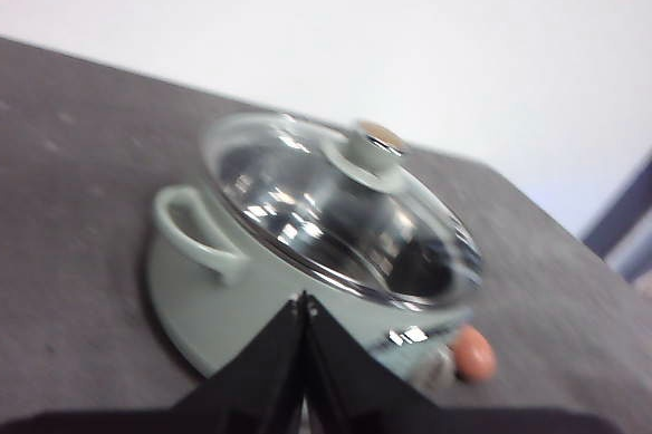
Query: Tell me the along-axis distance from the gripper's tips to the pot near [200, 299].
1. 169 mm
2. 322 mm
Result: 1
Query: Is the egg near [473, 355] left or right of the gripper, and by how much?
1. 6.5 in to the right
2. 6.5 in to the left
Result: 1
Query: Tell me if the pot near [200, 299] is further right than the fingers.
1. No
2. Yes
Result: 1
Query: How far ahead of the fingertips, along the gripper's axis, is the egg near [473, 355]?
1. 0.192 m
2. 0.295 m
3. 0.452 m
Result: 2
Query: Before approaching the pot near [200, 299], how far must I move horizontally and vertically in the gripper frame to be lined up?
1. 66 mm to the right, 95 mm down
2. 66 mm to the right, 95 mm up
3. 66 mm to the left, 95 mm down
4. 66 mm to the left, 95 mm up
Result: 3
